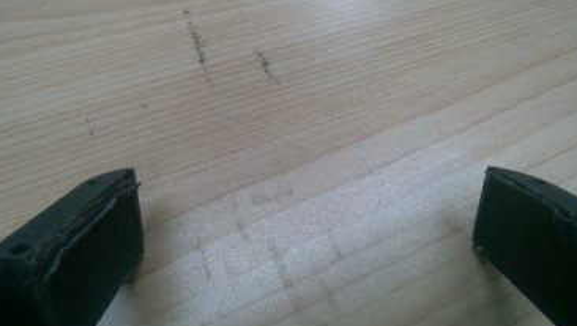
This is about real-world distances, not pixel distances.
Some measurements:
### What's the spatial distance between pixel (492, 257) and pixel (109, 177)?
9.4 cm

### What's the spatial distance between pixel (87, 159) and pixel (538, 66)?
16.1 cm

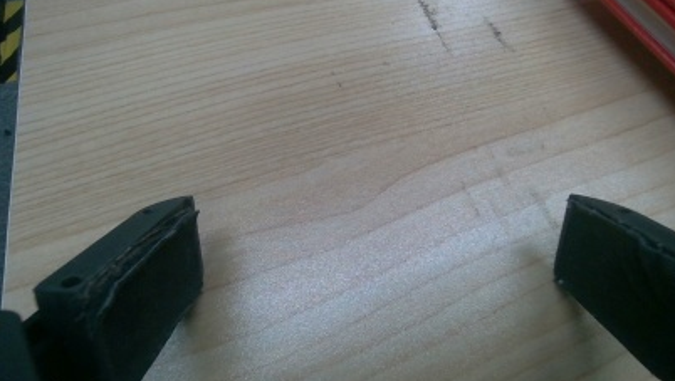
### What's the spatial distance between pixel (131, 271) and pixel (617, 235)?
8.9 cm

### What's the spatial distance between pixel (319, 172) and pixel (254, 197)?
2.1 cm

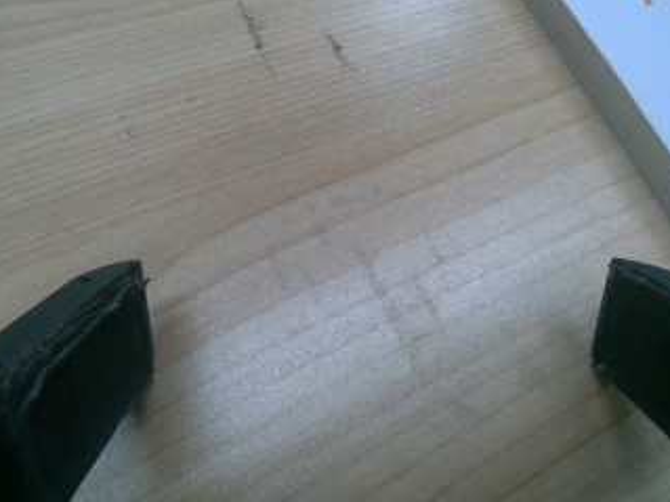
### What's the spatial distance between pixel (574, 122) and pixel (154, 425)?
12.8 cm

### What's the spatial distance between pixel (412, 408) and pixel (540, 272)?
4.4 cm

